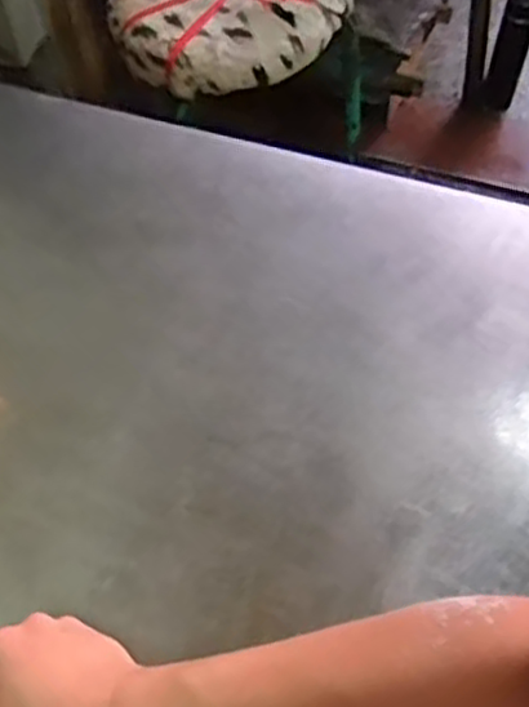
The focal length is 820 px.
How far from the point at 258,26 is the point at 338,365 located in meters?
0.63

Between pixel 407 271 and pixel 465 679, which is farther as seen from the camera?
pixel 407 271

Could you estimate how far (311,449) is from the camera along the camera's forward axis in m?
0.65

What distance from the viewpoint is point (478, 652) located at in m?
0.41

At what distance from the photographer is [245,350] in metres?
0.70

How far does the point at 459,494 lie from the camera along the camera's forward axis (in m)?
0.62

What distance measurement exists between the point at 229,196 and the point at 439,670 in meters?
0.50

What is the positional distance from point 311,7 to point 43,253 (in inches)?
23.48

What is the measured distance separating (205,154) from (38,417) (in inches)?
11.82

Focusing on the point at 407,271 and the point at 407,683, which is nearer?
the point at 407,683

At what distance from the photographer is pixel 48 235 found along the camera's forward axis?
30.47 inches

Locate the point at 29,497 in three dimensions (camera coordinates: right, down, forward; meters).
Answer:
(-0.186, 0.114, 0.641)

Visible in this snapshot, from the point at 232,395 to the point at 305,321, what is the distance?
0.295 feet

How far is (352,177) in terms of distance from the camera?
77.9 centimetres

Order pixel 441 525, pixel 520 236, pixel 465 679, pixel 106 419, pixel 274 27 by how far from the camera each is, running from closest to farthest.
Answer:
pixel 465 679
pixel 441 525
pixel 106 419
pixel 520 236
pixel 274 27

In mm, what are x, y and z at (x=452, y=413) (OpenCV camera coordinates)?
(151, 49, 662)

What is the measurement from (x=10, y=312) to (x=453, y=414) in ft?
1.28

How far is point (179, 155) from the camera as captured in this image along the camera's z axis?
0.81 meters

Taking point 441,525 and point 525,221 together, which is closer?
point 441,525

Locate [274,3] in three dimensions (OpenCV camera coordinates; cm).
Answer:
(1.3, -45.5, 116.4)

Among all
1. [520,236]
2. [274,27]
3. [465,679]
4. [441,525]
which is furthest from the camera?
[274,27]

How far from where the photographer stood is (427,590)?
582 mm

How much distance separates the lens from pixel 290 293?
28.42 inches
